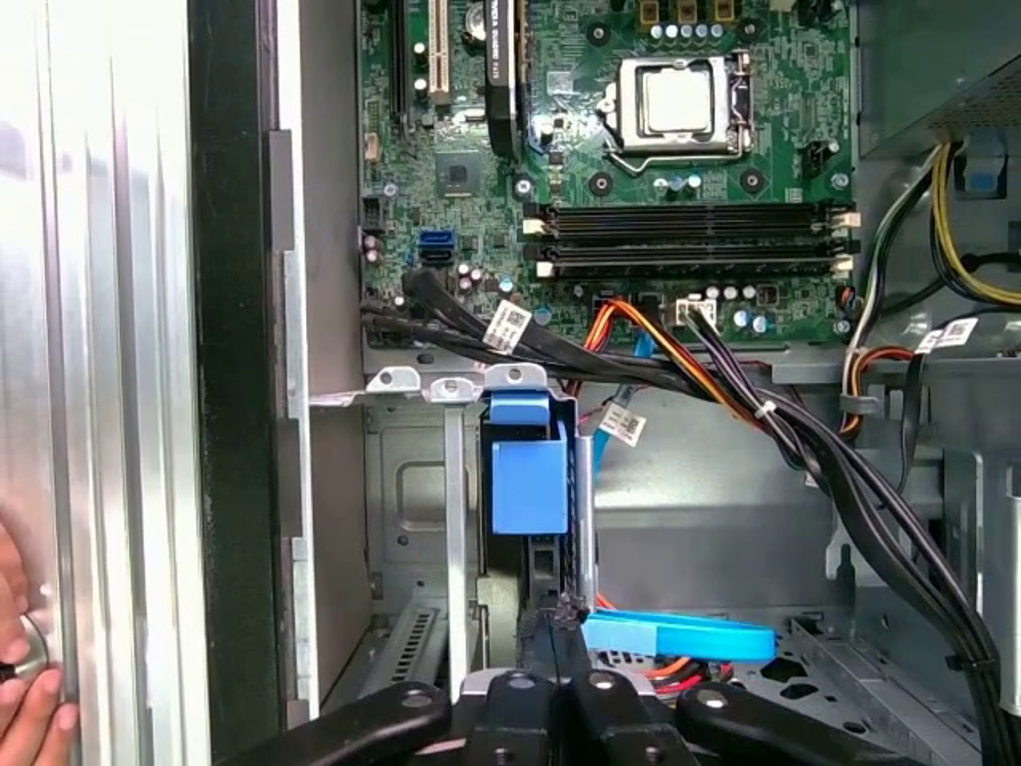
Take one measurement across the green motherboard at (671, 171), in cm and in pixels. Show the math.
Actual size ≈ 24.3 cm
Endpoints: (362, 171), (851, 171)
Apparent size = 851 - 362 = 489 px
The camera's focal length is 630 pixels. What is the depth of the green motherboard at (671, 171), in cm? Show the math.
Depth = focal length · actual size / apparent size = 630 · 24.3 / 489 = 31.3 cm
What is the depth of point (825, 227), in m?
0.301
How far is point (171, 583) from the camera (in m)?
0.339
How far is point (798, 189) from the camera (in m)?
0.311
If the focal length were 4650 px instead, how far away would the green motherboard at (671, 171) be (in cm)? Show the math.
Depth = focal length · actual size / apparent size = 4650 · 24.3 / 489 = 231.1 cm
